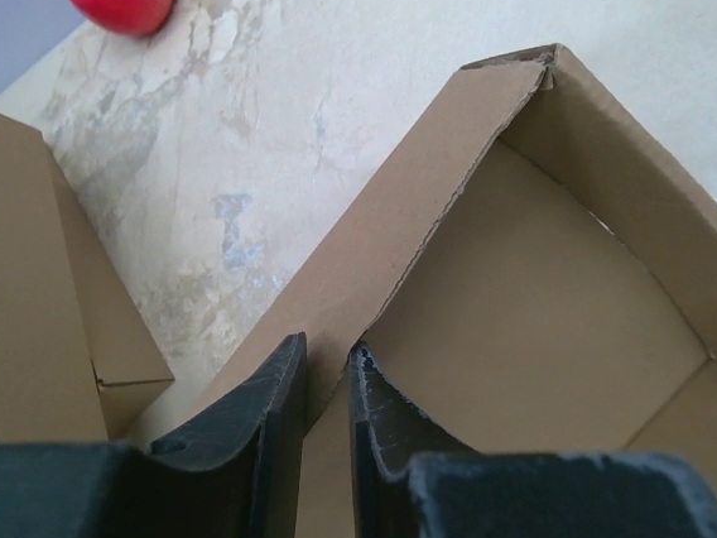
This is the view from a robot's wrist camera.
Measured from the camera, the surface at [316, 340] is 146 millimeters away.
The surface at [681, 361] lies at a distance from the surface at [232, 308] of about 253 millimeters.
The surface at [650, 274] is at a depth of 200 millimeters.
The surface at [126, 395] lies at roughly 307 millimeters from the camera.
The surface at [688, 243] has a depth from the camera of 172 millimeters.
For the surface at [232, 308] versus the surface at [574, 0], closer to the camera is the surface at [574, 0].
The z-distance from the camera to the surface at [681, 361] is 214 millimeters.
